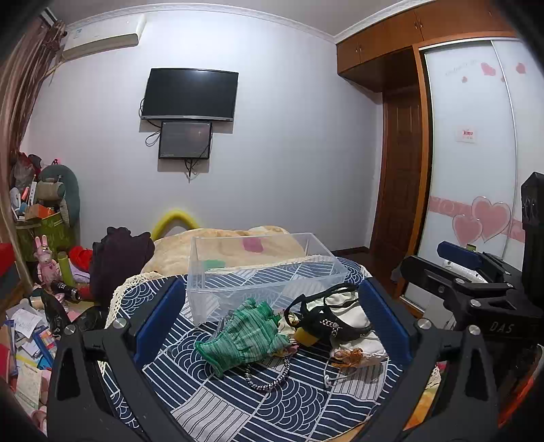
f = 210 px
**How much distance lies between the dark garment near column 119, row 262 and the beige blanket near column 218, row 245, point to point? Reply in plain English.**
Roughly 20.5 in.

**Work out how far the beige blanket near column 218, row 245 is from the camera's viewpoint. Reply in plain English.**
It's roughly 15.8 in from the lens.

**4 in: is the green knit glove near column 245, row 335 farther than that from the camera? Return a boolean.**
true

**Which is farther out, point column 228, row 320 or the dark garment near column 119, row 262? Reply in plain English.**
Looks like the dark garment near column 119, row 262.

**Which is more close to camera, point column 182, row 320 or point column 172, row 179? Reply in plain English.**
Closer: point column 182, row 320

**i need the depth for point column 173, row 298
Reply in plain English.**
3.7 in or so.

**Let me know the depth of point column 251, row 133. Reply in plain English.**
It's roughly 62.8 in from the lens.

**From where this photo was taken, how far away is point column 203, row 185? Reply in plain English.**
The depth is 61.3 in.

